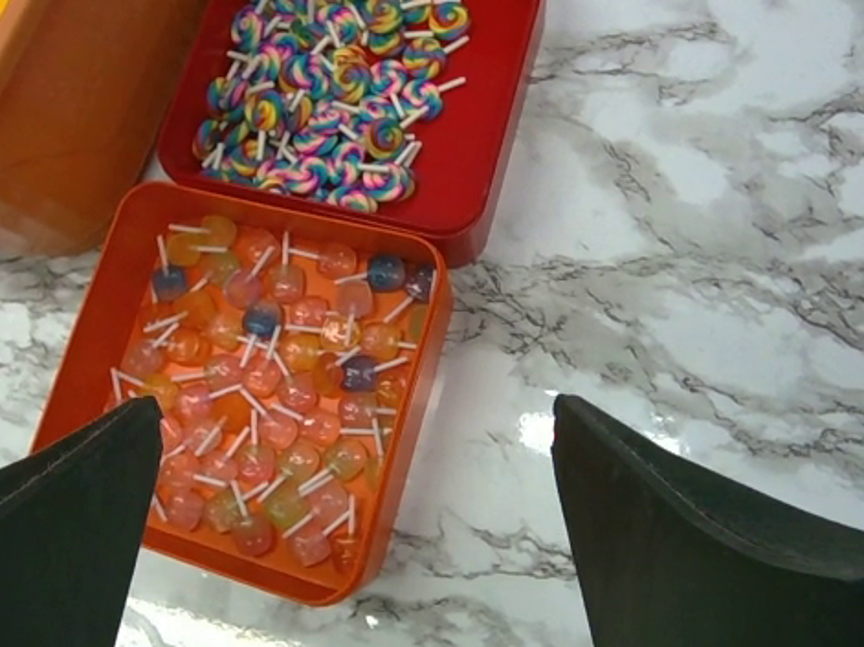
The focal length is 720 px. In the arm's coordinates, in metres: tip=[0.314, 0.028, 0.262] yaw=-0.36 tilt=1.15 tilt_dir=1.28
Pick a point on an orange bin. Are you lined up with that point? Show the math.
Orange bin: at (81, 393)
Going straight down, the gripper lands at: (450, 478)
Error right in the image ≈ -0.199 m
Error up in the image ≈ 0.048 m
Image right, in the arm's axes = (cos(yaw), sin(yaw)) = (cos(-0.36), sin(-0.36)) = (0.936, -0.352)
Image up, in the arm's axes = (-sin(yaw), cos(yaw)) = (0.352, 0.936)
Move = error right · image right + error up · image up = -0.199 · (0.936, -0.352) + 0.048 · (0.352, 0.936) = (-0.169, 0.115) m
Target = tip + move = (0.314, 0.028) + (-0.169, 0.115) = (0.145, 0.143) m
Length of the move = √((-0.169)² + 0.115²) = 0.204 m
Lined up (within 0.02 m)? 0.204 ≥ 0.02, so no
